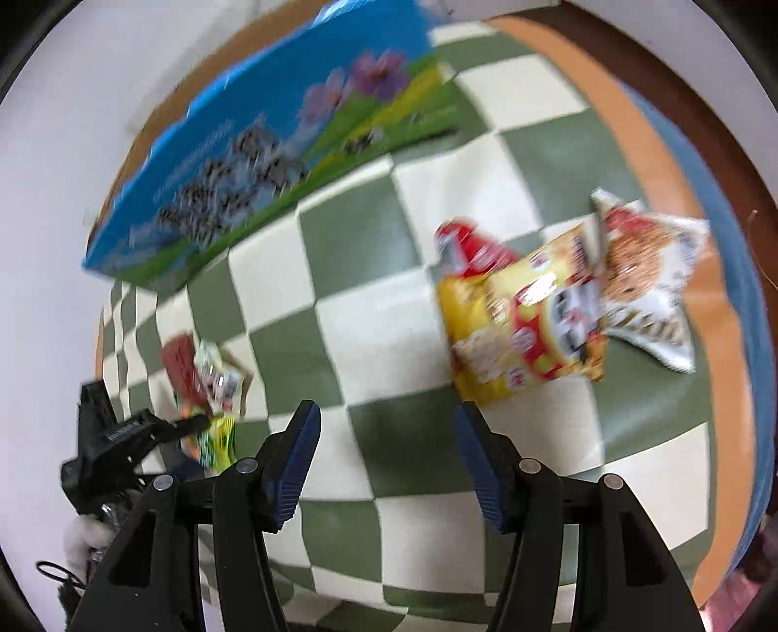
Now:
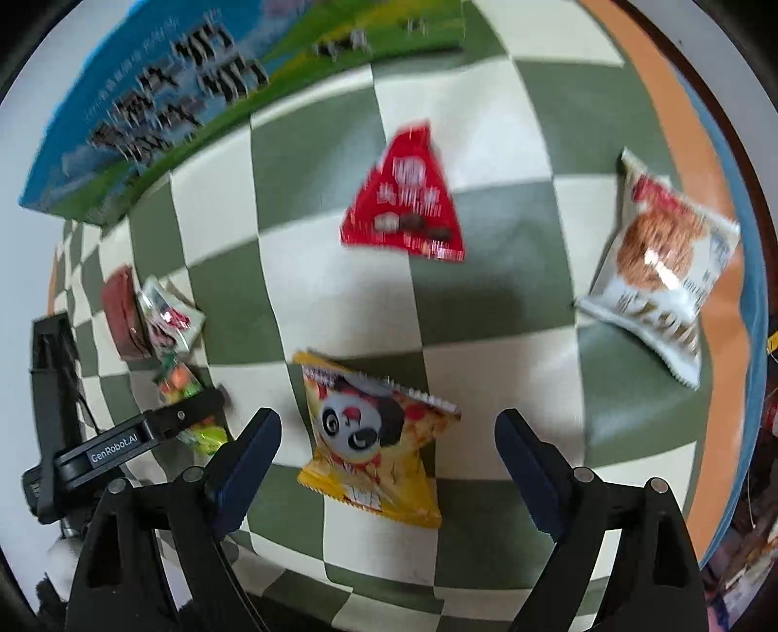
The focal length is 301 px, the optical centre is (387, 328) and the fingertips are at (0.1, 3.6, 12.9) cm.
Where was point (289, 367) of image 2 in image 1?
[348, 409]
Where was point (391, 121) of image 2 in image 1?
[409, 201]
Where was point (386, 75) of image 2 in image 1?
[400, 162]
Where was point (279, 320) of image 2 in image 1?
[337, 372]
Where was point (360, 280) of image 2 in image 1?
[404, 332]
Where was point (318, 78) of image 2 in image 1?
[347, 170]
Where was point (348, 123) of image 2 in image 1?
[376, 206]
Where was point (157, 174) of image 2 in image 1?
[215, 252]
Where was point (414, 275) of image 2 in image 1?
[446, 323]
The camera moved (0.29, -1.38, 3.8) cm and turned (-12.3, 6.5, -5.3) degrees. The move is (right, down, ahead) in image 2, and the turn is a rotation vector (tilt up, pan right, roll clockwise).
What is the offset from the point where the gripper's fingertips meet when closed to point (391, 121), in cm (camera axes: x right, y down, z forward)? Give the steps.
Same point in image 1: (409, 201)
Lens distortion: too large to triangulate
Estimated depth: about 12.9 cm
Right of the camera: about 0.2 cm
Down from the camera: about -10.8 cm
From the fingertips = (right, down, depth) - fingertips = (0.2, -10.8, 12.9) - (0.1, 3.6, 12.9) = (0.1, -14.4, 0.0) cm
Would the fingertips close on that exact spot? no
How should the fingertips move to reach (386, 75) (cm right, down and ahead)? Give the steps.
Same point in image 1: (400, 162)
Lens distortion: too large to triangulate
Estimated depth: about 12.3 cm
Right of the camera: about -0.1 cm
Down from the camera: about -14.2 cm
From the fingertips = (right, down, depth) - fingertips = (-0.1, -14.2, 12.3) - (0.1, 3.6, 12.9) = (-0.2, -17.8, -0.6) cm
Would the fingertips close on that exact spot? no
